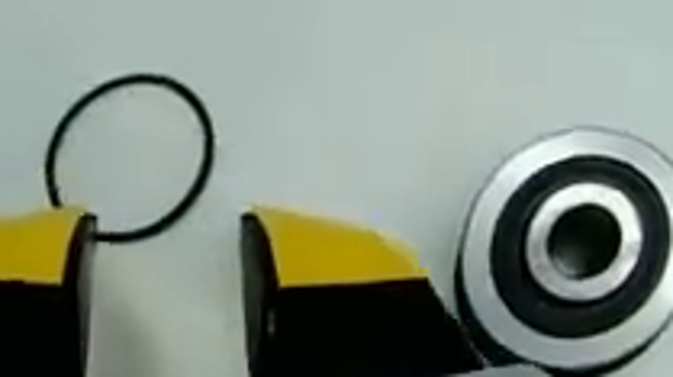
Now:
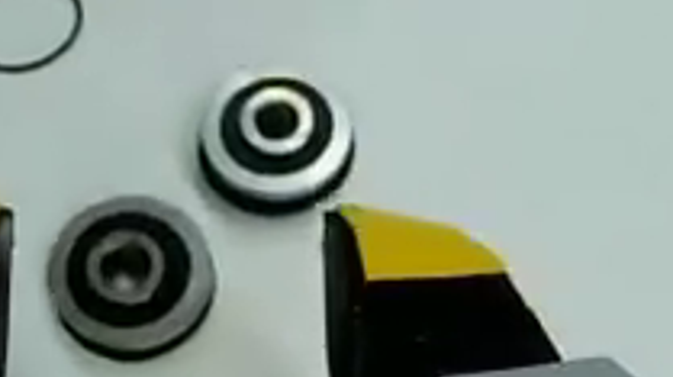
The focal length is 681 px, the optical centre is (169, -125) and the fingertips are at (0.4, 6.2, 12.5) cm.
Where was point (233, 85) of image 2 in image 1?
[498, 193]
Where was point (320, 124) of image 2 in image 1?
[652, 236]
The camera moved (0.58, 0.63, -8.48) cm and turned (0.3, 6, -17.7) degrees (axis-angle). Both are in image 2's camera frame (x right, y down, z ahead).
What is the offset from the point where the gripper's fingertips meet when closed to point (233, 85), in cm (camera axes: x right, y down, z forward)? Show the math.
In image 1: (498, 193)
Lens distortion: too large to triangulate
Depth by eye ≈ 18.5 cm
Right of the camera ≈ 1.8 cm
Down from the camera ≈ 5.9 cm
Offset = (right, down, depth) - fingertips = (1.8, 5.9, 18.5) - (0.4, 6.2, 12.5) = (1.4, -0.3, 6.0) cm
If I closed now, would that point be between the fingertips? no
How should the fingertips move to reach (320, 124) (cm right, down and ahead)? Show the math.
In image 1: (652, 236)
Lens distortion: too large to triangulate
Depth by eye ≈ 17.1 cm
Right of the camera ≈ 4.0 cm
Down from the camera ≈ 6.7 cm
Offset = (right, down, depth) - fingertips = (4.0, 6.7, 17.1) - (0.4, 6.2, 12.5) = (3.6, 0.5, 4.6) cm
If I closed now, would that point be between the fingertips? no
